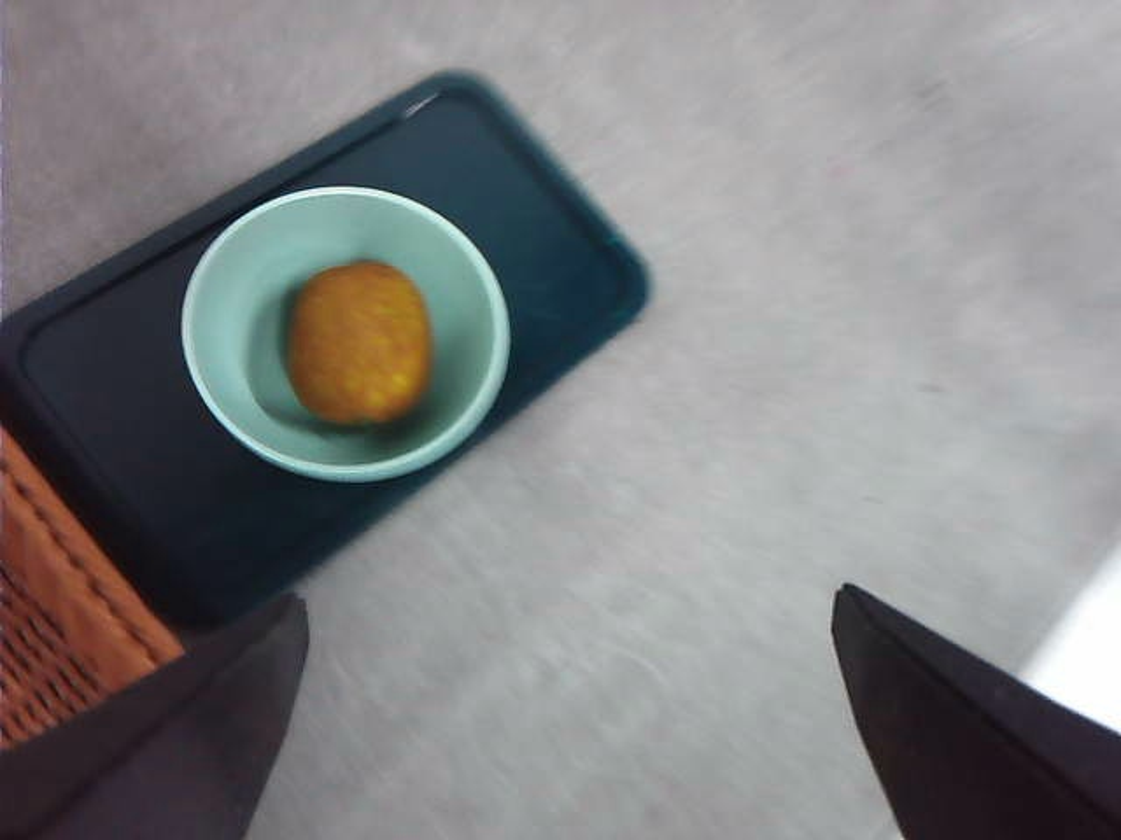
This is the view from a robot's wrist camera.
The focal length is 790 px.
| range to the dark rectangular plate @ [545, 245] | 40.7 centimetres |
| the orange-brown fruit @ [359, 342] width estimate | 5.9 centimetres |
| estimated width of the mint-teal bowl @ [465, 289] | 12.4 centimetres |
